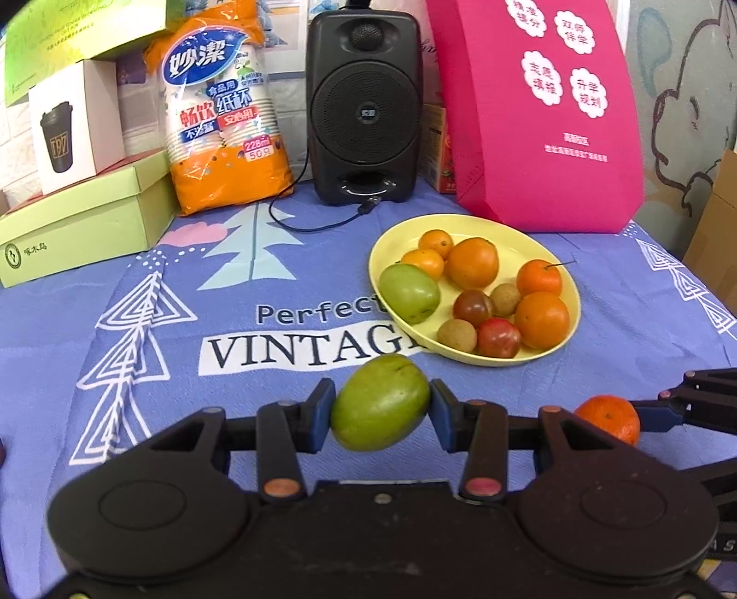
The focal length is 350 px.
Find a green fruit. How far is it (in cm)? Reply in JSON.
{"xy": [382, 402], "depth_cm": 13.0}
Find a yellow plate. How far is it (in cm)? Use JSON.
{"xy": [515, 248], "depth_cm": 33.3}
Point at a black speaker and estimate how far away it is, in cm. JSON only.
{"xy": [364, 55], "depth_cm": 28.8}
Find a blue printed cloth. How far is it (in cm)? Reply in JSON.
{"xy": [239, 310], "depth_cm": 25.4}
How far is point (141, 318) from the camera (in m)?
0.237
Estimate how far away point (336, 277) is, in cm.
29.3
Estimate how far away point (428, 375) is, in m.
0.221
